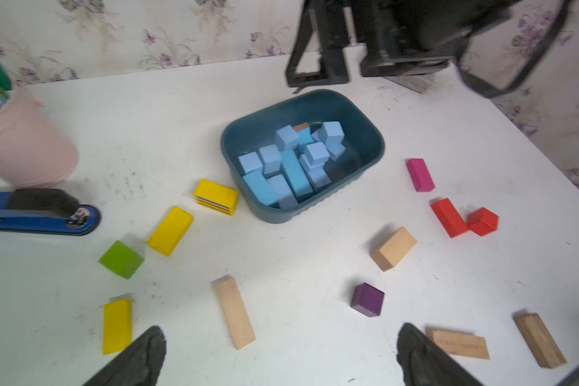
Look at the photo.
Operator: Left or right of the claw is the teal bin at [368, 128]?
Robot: Should be right.
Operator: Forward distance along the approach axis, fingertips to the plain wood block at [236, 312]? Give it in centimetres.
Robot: 13.8 cm or so.
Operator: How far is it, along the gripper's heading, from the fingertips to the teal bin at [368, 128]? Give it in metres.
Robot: It's 0.350 m.
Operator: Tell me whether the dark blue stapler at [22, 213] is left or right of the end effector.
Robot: Left for the dark blue stapler at [22, 213].
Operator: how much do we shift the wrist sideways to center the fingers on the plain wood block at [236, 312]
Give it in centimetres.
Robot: Roughly 5.6 cm to the left for the plain wood block at [236, 312].
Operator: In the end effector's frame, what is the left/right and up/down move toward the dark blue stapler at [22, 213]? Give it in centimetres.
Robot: To center the dark blue stapler at [22, 213] on the tool axis, the gripper moves 30.6 cm to the left and 4.7 cm down.
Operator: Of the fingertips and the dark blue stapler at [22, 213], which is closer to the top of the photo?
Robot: The dark blue stapler at [22, 213] is closer to the top edge than the fingertips.
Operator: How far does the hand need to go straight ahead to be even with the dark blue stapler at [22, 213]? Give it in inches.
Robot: I'd say 7.1 in.
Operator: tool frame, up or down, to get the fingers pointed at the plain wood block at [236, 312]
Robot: In the end effector's frame, pointing straight at the plain wood block at [236, 312] requires the gripper to move down.
